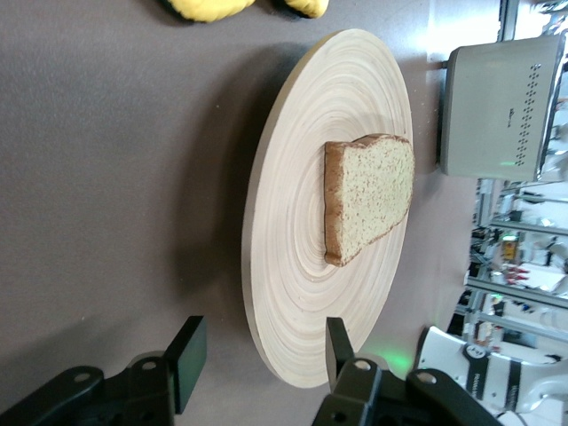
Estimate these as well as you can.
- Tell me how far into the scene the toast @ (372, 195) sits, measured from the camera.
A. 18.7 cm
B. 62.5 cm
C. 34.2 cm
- C. 34.2 cm
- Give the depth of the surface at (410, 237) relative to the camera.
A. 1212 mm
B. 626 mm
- B. 626 mm
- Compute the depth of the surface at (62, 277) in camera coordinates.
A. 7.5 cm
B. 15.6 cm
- B. 15.6 cm
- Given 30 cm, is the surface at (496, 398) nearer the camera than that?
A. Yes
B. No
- B. No
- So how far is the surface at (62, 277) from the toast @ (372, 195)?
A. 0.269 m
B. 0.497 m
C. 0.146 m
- A. 0.269 m
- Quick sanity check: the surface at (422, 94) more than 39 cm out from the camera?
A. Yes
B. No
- A. Yes
